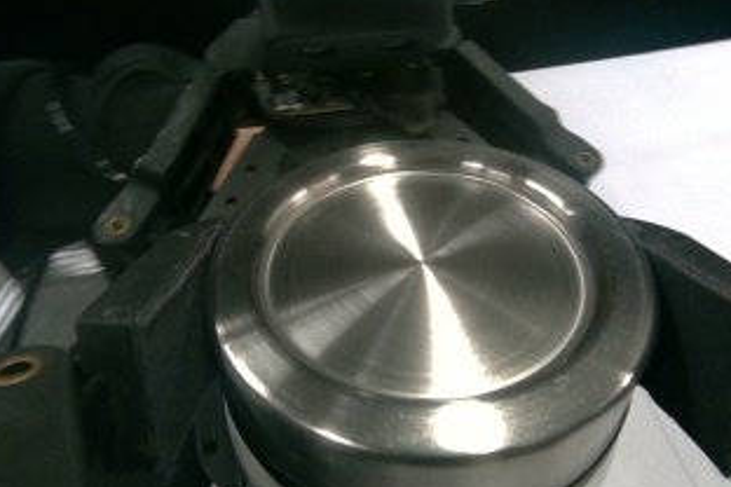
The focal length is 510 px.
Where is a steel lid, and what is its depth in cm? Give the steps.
Pixel: (432, 293)
Endpoints: (216, 320), (652, 320)
Size in the image = 652 - 216 = 436 px
True size ~ 6.1 cm
Distance from the camera = focal length * true size / size in the image = 510 * 6.1 / 436 = 7.1 cm
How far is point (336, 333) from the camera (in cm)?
7.0
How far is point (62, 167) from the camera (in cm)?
24.6
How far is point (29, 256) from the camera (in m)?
0.272
